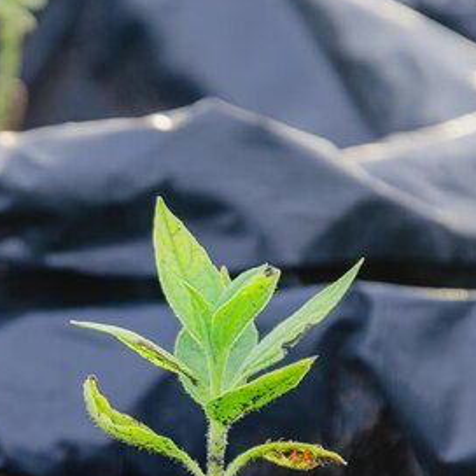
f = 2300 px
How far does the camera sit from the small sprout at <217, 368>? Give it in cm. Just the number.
57.0
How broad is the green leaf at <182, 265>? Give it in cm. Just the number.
1.3
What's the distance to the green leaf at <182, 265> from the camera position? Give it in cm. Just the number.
57.3
